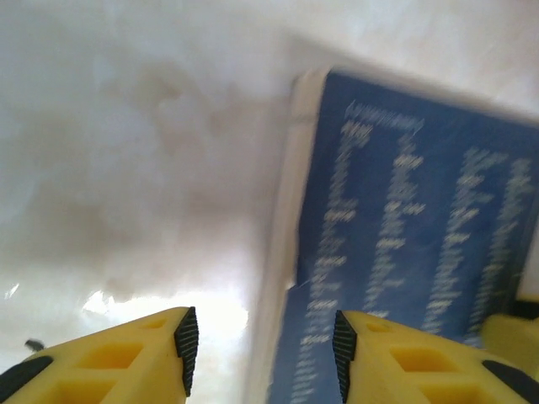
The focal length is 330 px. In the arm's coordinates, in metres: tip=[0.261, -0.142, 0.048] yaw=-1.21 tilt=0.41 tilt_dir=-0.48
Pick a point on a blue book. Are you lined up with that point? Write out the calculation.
Blue book: at (419, 208)
Where the gripper would land: (237, 276)
Gap right in the picture: about 0.069 m
Gap up in the picture: about 0.026 m
Picture right, in the arm's axes = (cos(yaw), sin(yaw)) = (cos(-1.21), sin(-1.21)) = (0.353, -0.936)
Picture up, in the arm's axes = (-sin(yaw), cos(yaw)) = (0.936, 0.353)
Move = gap right * picture right + gap up * picture up = 0.069 * (0.353, -0.936) + 0.026 * (0.936, 0.353) = (0.049, -0.055) m
Target = tip + move = (0.261, -0.142) + (0.049, -0.055) = (0.310, -0.197) m
Length of the move = sqrt(0.049^2 + (-0.055)^2) = 0.074 m
Lined up (within 0.02 m)? 0.074 >= 0.02, so no
